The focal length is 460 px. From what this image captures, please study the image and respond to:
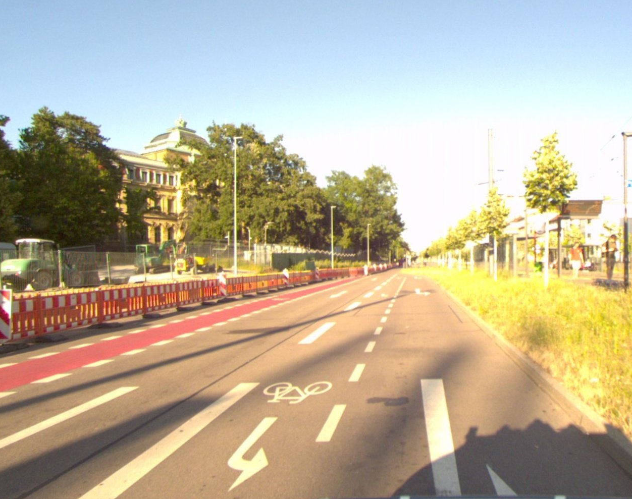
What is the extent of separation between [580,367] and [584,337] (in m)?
2.05

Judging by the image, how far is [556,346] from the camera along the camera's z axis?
682 cm

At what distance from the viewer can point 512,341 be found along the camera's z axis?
24.9ft

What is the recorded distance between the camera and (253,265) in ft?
165

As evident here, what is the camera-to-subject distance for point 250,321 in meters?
14.5

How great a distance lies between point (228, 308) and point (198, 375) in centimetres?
1171

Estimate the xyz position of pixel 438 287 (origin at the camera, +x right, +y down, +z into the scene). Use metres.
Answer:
(7.31, 2.25, 25.79)

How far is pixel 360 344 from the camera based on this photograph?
9.26 m

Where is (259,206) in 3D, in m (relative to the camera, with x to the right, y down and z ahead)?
(-8.10, -6.82, 78.51)

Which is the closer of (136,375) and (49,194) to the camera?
(136,375)

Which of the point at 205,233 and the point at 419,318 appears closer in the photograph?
the point at 419,318

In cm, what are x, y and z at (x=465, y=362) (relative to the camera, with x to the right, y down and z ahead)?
(246, 183, 705)

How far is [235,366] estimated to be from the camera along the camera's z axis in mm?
8080

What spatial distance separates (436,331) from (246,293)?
16.0 m

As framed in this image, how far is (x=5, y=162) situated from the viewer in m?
45.8

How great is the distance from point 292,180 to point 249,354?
69043 millimetres

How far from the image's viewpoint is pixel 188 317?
16.7 metres

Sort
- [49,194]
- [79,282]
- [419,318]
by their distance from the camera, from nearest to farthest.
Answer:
1. [419,318]
2. [79,282]
3. [49,194]

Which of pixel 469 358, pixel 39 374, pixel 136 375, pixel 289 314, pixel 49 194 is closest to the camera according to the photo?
pixel 469 358

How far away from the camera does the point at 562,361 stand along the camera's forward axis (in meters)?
5.93

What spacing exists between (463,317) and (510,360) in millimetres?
6092

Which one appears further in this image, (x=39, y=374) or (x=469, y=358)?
(x=39, y=374)

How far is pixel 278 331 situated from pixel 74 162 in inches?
1756
